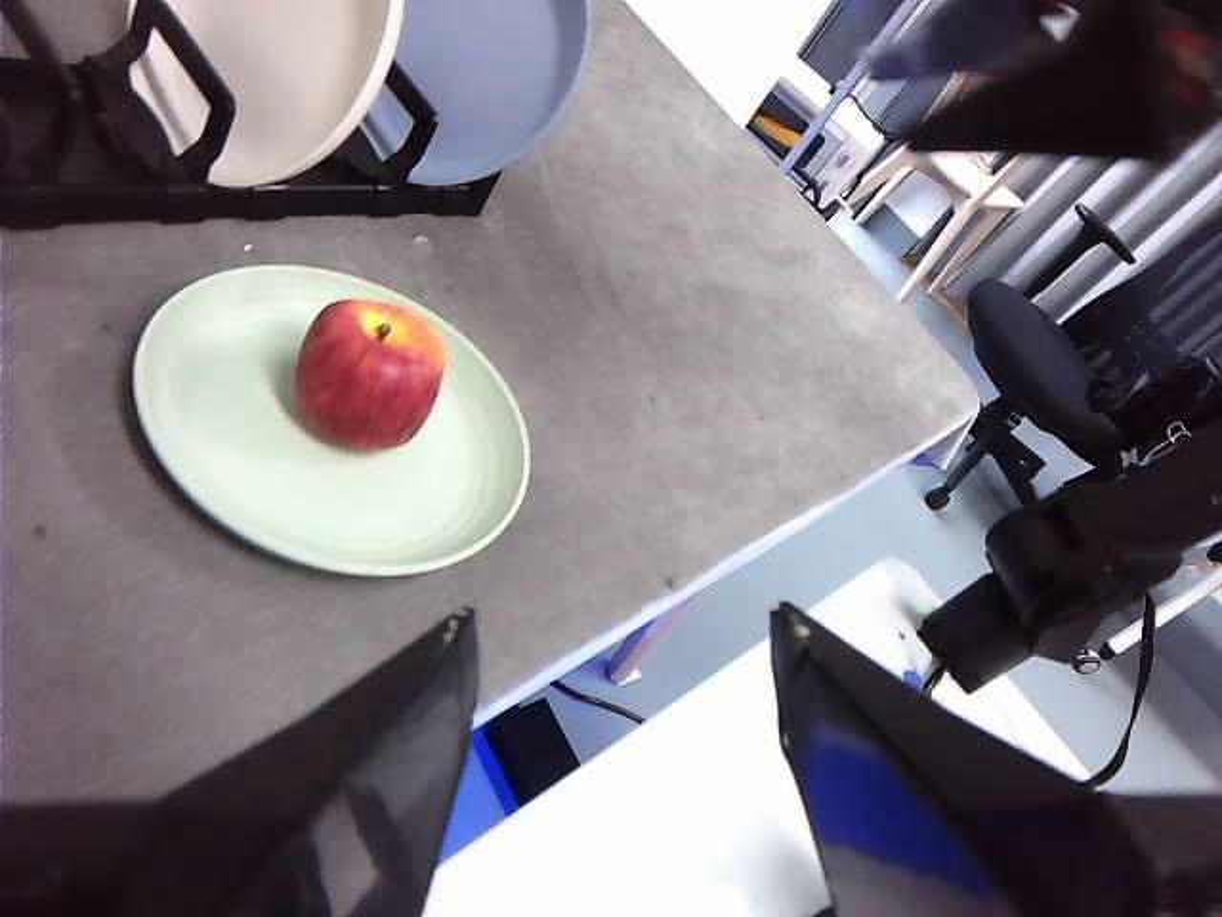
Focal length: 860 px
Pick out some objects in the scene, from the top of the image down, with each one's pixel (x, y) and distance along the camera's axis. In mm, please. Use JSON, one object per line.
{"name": "beige plate", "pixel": [300, 75], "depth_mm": 499}
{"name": "black dish rack", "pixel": [79, 146], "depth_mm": 470}
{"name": "light green plate", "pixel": [212, 369], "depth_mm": 437}
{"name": "red apple", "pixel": [369, 373], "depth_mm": 412}

